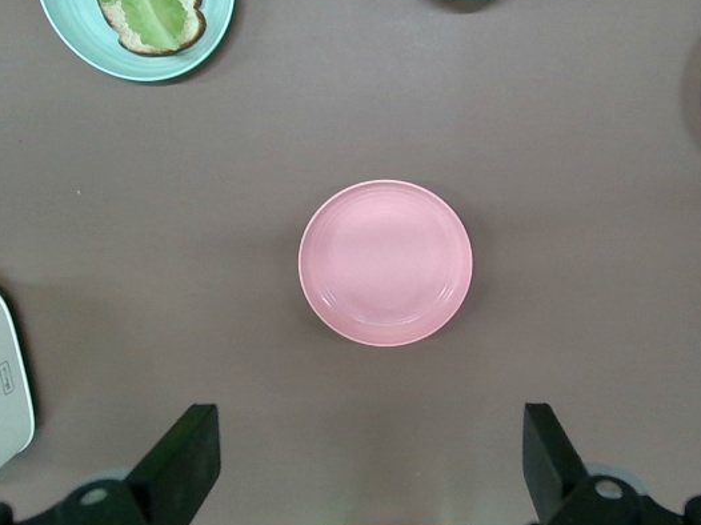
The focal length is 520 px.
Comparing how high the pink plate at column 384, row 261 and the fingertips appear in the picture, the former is higher.
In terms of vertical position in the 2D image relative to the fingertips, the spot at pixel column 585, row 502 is further down.
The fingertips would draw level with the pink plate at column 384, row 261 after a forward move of 0.443m.
